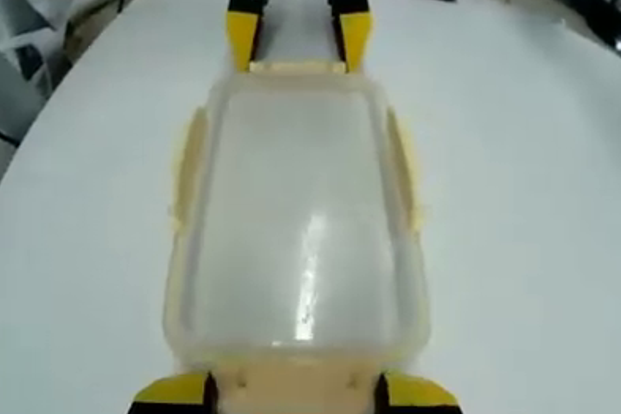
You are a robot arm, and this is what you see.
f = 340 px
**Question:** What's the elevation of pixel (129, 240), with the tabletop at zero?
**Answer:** 0.000 m

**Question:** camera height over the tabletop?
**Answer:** 0.136 m

